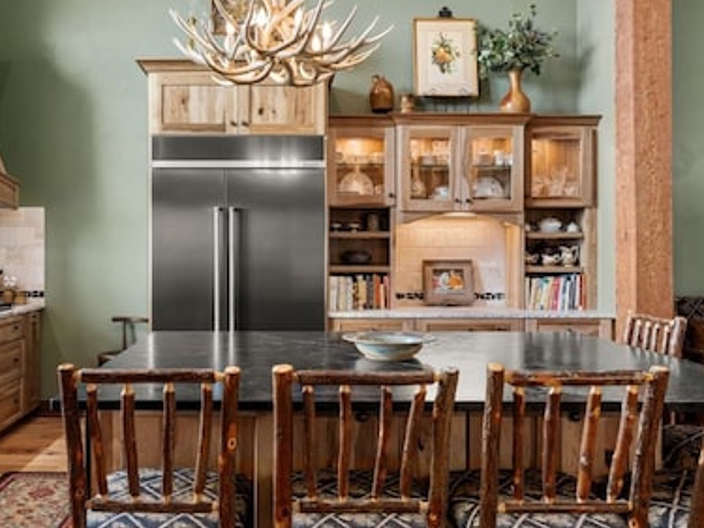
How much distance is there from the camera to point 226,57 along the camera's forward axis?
2.96m

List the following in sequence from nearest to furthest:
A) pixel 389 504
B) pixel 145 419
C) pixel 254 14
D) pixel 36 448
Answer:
pixel 389 504 → pixel 145 419 → pixel 254 14 → pixel 36 448

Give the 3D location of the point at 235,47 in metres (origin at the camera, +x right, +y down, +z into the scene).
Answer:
(-0.49, -0.90, 2.90)

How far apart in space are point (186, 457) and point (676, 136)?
15.7ft

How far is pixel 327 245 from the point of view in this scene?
16.5ft

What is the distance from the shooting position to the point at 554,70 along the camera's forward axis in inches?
227

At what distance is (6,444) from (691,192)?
5.24 metres

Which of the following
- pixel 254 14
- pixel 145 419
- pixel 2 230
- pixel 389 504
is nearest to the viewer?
pixel 389 504

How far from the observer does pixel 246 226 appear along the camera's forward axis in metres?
4.87

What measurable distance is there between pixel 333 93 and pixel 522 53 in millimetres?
1424

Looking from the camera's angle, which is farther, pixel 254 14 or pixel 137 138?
pixel 137 138

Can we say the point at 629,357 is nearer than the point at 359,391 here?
No

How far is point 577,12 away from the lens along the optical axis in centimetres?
575

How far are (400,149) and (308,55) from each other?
233cm

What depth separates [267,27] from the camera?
9.25 feet

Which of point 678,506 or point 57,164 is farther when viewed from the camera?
point 57,164

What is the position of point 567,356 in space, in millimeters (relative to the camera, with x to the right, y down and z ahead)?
(829, 356, 2894)

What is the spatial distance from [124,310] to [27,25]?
2380 mm

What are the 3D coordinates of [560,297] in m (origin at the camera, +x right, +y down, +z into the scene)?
(1.49, 0.24, 5.37)

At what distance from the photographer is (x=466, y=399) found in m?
2.11

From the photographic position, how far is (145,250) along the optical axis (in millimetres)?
5458

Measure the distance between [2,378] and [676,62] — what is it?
17.7ft

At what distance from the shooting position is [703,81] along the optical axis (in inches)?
223
